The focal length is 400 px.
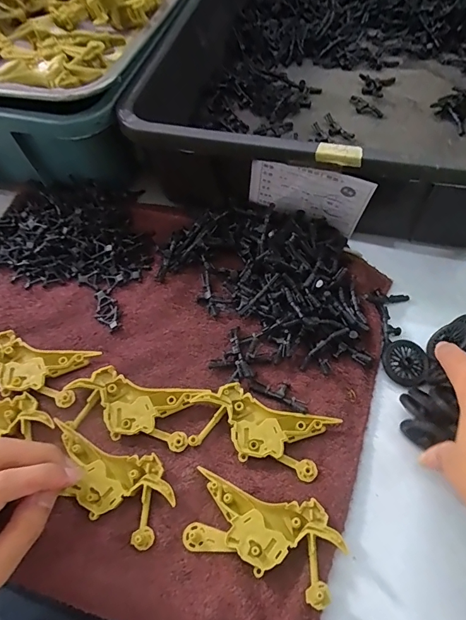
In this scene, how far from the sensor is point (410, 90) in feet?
1.59

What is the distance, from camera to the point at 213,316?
34.6 centimetres

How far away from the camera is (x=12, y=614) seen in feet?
1.30

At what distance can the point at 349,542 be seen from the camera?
0.26 metres

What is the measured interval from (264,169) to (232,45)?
0.28 m

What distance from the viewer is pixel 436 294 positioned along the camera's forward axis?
0.34 meters

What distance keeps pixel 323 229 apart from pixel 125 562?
0.30 m

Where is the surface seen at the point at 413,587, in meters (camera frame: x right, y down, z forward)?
(0.113, 0.174, 0.236)

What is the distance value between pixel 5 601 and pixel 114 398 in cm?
27.2

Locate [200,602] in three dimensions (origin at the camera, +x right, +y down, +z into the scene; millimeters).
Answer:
(-20, 184, 244)

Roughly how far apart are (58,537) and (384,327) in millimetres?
287

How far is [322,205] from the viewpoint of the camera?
36.3 centimetres

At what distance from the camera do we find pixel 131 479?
27.8 centimetres

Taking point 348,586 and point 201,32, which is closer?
point 348,586

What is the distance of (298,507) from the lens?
0.837 feet

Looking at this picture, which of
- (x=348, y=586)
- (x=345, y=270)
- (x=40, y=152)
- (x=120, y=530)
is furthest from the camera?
(x=40, y=152)

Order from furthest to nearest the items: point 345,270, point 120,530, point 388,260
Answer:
point 388,260 → point 345,270 → point 120,530

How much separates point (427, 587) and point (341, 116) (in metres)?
0.46

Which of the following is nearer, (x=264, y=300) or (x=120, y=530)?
(x=120, y=530)

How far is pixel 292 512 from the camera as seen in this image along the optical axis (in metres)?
0.26

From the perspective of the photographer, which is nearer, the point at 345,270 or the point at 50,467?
the point at 50,467

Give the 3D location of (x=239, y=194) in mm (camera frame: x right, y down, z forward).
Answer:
(8, -109, 383)

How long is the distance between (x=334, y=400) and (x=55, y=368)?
223 mm
